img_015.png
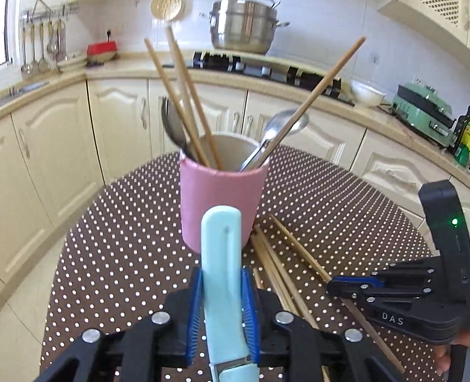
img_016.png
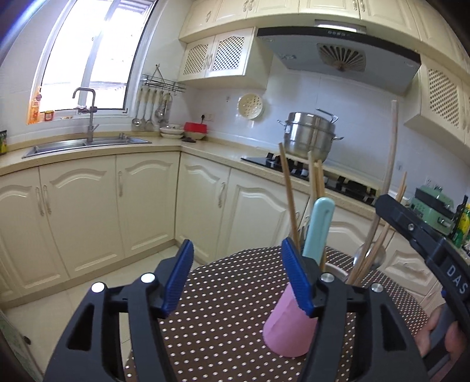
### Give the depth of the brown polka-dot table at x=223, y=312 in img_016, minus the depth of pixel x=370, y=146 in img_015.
-43.7 cm

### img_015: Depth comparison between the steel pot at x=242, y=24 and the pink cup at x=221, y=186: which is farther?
the steel pot

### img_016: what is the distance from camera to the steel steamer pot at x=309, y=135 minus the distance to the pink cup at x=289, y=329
68.3 cm

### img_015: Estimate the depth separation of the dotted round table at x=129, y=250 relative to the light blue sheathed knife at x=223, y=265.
11.5 cm

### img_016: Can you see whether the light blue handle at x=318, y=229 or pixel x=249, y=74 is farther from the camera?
pixel x=249, y=74

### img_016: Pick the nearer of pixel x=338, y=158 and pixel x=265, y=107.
pixel x=338, y=158

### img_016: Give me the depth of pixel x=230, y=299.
23.7 cm

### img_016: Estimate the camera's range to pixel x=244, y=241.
92.4 cm

